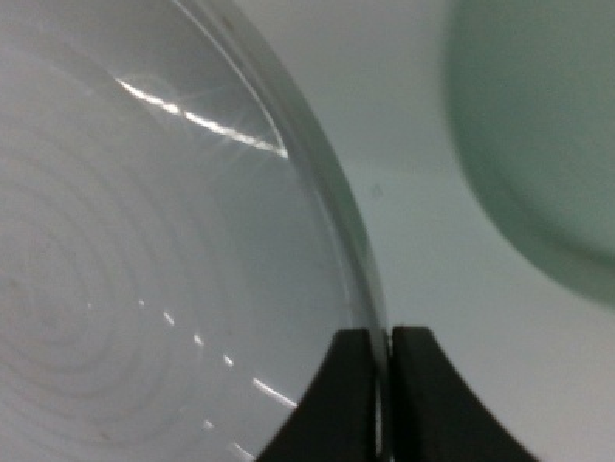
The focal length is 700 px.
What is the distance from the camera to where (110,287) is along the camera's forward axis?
13.7 cm

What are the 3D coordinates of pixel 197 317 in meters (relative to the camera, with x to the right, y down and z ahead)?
(-0.021, 0.016, 0.134)

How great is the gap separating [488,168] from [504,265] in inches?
1.65

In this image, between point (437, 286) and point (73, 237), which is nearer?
point (73, 237)

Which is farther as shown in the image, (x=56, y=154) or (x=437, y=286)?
(x=437, y=286)

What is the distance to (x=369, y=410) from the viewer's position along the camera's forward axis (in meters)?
0.097

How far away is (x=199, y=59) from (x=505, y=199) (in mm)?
198

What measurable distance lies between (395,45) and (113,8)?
186mm

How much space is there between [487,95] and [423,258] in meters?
0.073

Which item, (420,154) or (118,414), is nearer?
(118,414)

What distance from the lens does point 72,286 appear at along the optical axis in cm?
14.0

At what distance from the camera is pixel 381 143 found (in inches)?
11.55

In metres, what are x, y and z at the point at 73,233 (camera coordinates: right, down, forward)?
(-0.044, 0.000, 0.135)

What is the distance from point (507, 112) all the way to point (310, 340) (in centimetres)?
18.7

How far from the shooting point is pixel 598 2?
10.83 inches

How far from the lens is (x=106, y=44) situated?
0.122 metres

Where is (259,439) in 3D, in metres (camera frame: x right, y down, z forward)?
(-0.006, 0.025, 0.085)

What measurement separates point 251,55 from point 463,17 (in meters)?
0.090

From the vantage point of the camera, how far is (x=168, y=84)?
12.2 centimetres

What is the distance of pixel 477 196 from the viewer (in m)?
0.291

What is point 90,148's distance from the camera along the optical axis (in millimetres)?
128
